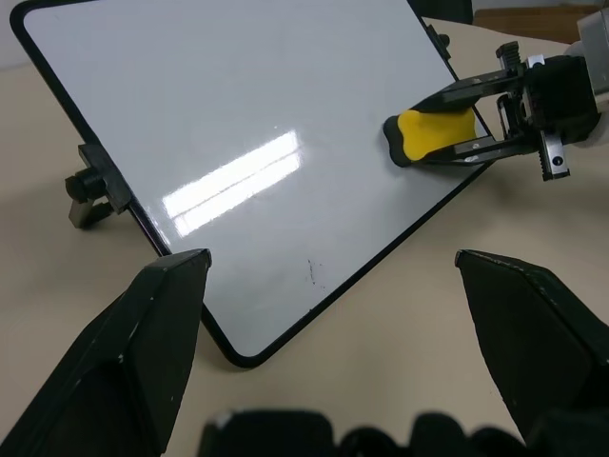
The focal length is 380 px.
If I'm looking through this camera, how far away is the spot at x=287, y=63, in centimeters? 23.2 centimeters
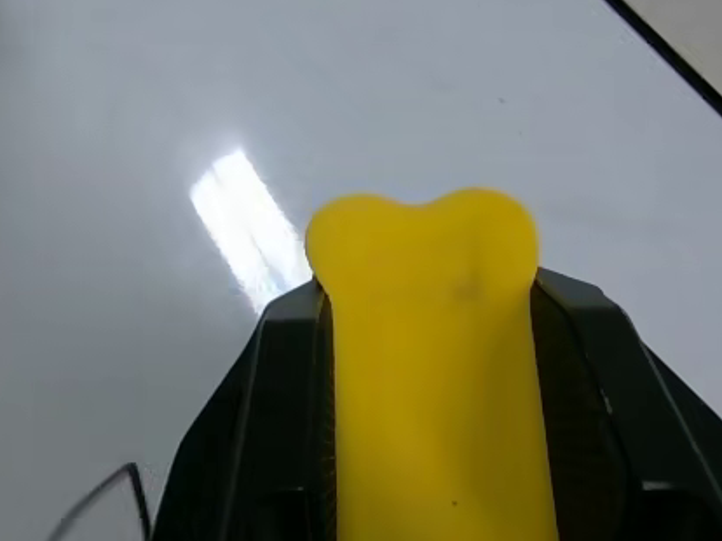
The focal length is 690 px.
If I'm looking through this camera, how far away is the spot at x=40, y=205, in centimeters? 14.8 centimeters
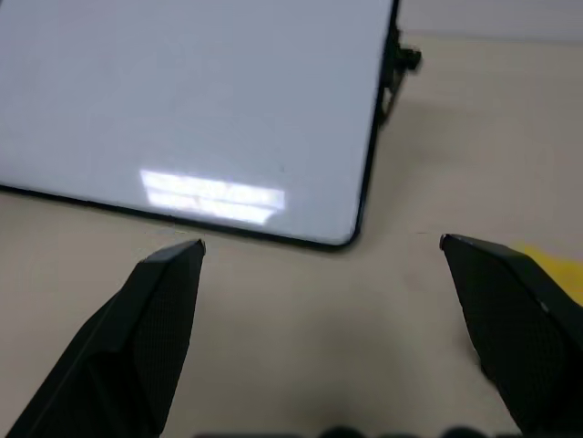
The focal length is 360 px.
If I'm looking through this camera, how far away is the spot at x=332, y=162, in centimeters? 18.9 centimeters
